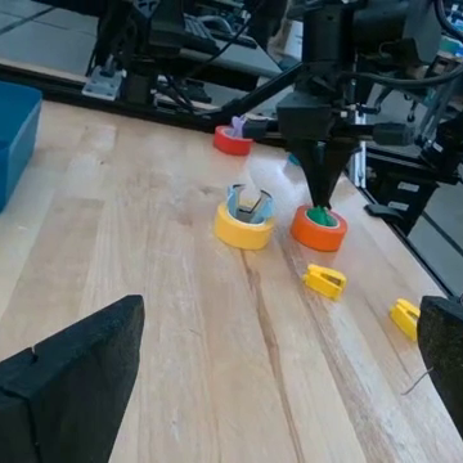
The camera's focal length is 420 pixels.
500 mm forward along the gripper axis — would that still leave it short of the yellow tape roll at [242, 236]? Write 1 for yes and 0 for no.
0
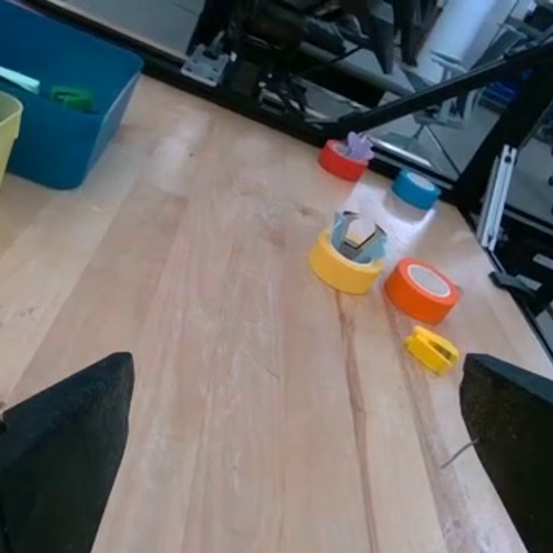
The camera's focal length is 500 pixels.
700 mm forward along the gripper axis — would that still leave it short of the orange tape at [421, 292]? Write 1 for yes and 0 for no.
0
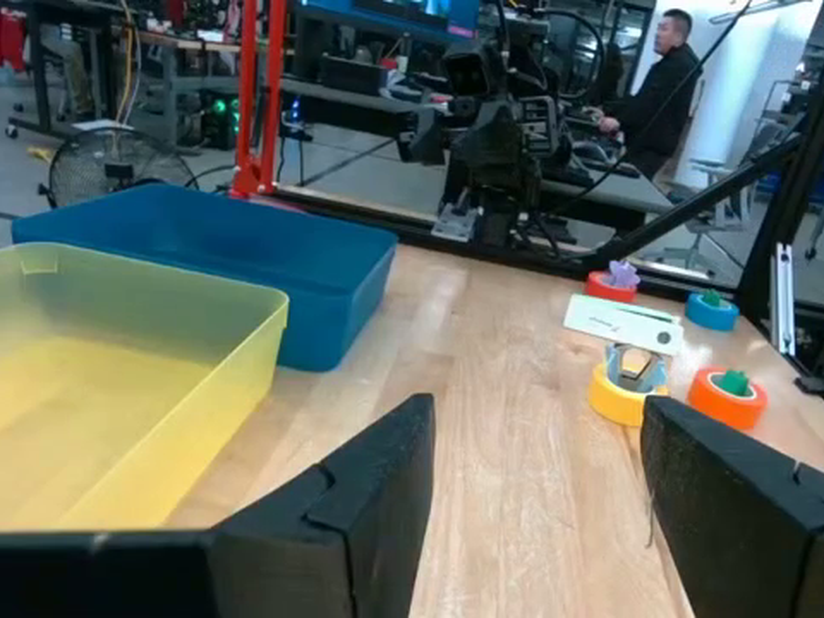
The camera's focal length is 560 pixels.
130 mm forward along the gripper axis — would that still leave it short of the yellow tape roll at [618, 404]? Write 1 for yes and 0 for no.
1
